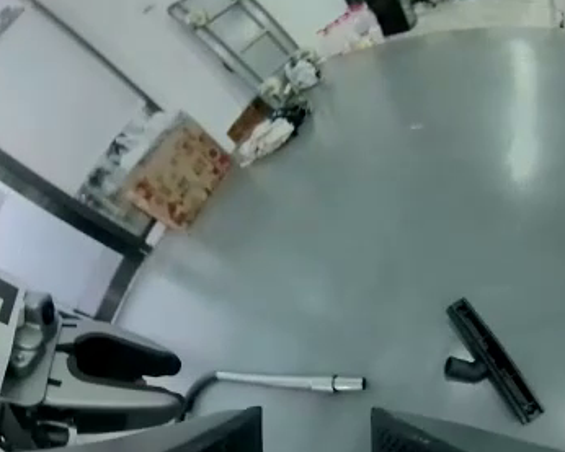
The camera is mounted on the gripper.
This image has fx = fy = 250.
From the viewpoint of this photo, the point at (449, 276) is 49.6 cm away.
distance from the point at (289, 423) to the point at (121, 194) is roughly 168.8 cm
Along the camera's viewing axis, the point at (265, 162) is 151.5 cm out.
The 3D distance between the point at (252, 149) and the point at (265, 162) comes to 17.8 cm.
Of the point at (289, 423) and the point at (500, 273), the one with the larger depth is the point at (289, 423).
